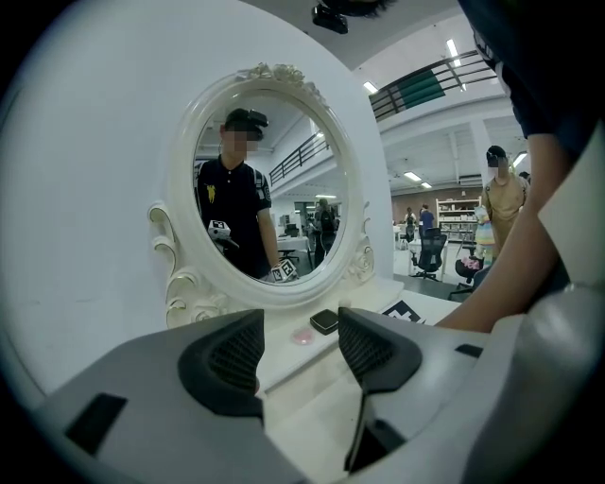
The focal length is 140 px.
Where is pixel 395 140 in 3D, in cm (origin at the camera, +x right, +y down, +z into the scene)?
(189.0, -201.7, 222.2)

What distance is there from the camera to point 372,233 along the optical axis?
0.595 metres

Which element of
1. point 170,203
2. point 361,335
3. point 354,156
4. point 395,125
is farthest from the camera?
point 395,125

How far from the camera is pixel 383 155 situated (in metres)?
0.710

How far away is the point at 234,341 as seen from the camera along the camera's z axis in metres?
0.060

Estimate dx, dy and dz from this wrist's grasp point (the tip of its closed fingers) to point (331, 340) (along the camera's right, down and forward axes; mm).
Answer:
(60, 175, 173)

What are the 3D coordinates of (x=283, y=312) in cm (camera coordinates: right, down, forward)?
(-4.7, 18.5, 34.3)

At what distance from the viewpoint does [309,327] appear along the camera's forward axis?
0.336 metres

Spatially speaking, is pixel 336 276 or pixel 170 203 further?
pixel 336 276

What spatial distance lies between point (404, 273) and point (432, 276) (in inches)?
25.14

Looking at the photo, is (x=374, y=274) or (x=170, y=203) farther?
(x=374, y=274)

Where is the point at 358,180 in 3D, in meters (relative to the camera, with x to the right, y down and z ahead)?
(0.204, -0.216, 0.469)

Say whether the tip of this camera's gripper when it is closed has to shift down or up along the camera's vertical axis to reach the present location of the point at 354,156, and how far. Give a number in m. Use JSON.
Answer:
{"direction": "up", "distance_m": 0.352}

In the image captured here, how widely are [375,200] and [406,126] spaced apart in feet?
9.440

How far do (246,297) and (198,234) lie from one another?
15.7 cm

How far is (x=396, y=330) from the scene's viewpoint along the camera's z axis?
52mm

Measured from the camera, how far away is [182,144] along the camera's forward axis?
0.197 metres

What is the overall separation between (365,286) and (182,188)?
61.5cm

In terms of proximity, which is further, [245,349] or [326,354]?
[326,354]

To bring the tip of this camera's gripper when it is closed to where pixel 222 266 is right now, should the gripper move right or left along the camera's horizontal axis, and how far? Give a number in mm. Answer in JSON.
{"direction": "left", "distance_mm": 159}

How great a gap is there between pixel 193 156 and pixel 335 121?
1.451 feet

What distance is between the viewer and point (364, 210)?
493 millimetres

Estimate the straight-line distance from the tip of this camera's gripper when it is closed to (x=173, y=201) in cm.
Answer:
27.7

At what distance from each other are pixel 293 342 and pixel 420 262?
3.137 metres

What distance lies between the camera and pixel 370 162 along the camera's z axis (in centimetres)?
59.8

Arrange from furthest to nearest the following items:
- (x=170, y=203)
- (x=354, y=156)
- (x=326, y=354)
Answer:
(x=354, y=156)
(x=326, y=354)
(x=170, y=203)

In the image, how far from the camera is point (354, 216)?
0.483m
